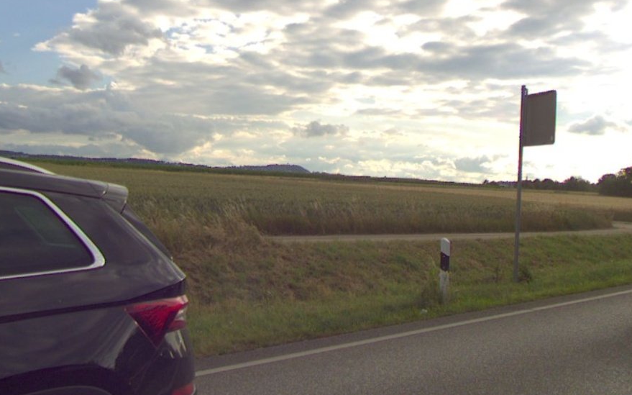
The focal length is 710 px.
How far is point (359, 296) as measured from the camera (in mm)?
11921

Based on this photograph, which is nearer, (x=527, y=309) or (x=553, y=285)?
(x=527, y=309)

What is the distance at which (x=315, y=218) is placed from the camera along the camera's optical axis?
67.2 feet

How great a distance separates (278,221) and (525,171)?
6.93 m

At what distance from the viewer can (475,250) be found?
18.0 m

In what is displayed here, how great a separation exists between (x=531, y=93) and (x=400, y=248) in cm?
417

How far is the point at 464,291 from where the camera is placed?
12.5m

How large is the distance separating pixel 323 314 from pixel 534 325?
254 cm

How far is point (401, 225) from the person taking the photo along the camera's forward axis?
2289 cm

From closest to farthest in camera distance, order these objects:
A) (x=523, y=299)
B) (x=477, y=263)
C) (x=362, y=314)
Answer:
(x=362, y=314) → (x=523, y=299) → (x=477, y=263)

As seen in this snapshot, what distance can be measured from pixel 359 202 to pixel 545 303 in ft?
46.2

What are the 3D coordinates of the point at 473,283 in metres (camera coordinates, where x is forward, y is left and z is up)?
(14.00, -2.93, -1.56)

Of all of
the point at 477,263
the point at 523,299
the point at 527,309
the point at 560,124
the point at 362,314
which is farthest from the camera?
the point at 477,263

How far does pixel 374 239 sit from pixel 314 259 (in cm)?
539

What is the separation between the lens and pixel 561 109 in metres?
14.2

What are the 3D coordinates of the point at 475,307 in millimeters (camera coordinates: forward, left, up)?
(10501, -2231, -1509)

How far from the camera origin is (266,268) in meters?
12.8

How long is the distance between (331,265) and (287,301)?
252 cm

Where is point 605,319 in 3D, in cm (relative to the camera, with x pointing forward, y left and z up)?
(961, -363, -149)

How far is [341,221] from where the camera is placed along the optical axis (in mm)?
21103

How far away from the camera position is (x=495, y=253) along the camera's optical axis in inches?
718

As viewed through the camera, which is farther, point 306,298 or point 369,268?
point 369,268
